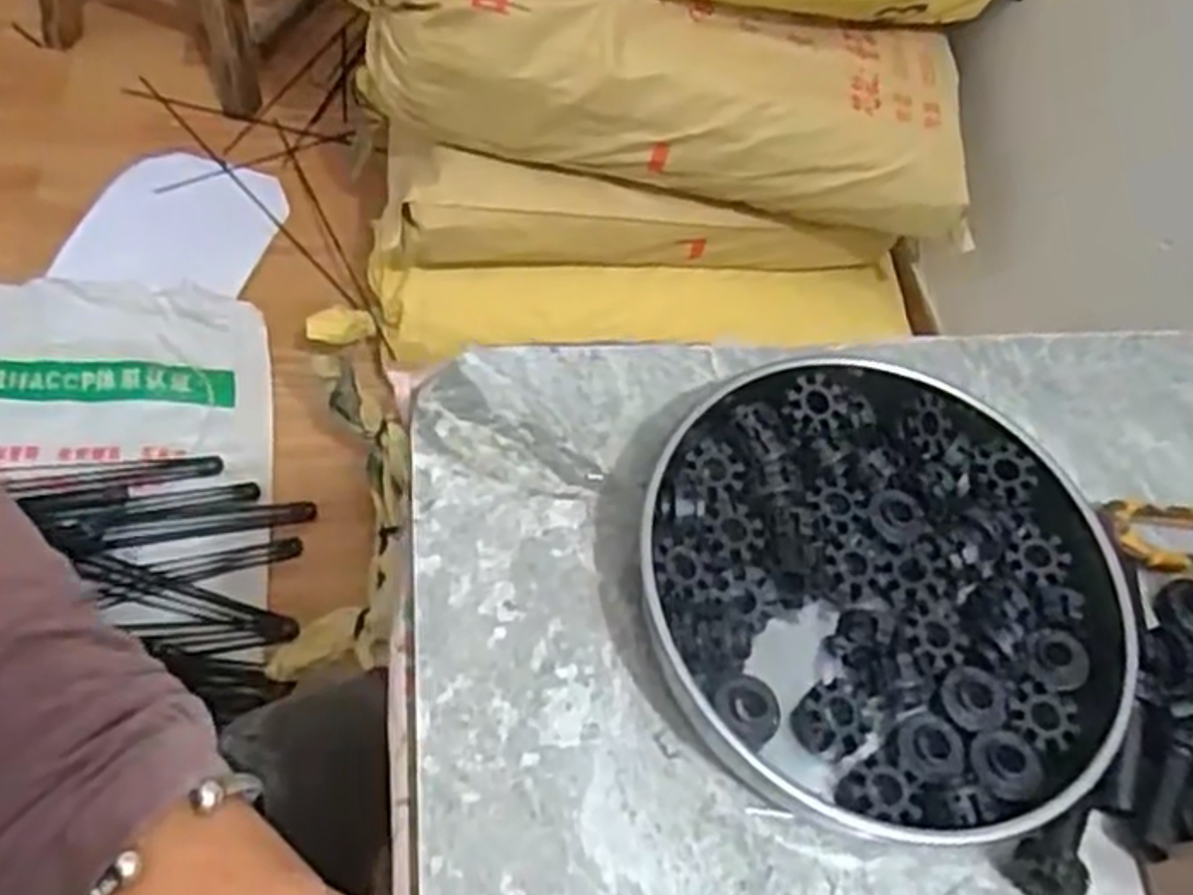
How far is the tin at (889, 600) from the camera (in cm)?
30.9
